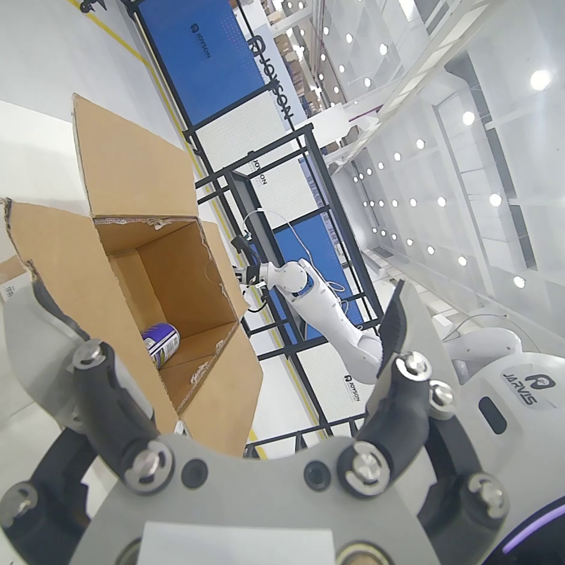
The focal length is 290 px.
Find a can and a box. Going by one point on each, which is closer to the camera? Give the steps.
Can: at (163, 339), depth ~ 47.9 cm
Box: at (125, 267), depth ~ 56.0 cm
Depths: 47.9 < 56.0
Answer: can
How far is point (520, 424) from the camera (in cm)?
34.6
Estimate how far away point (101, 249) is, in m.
0.288
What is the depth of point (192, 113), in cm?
314.8
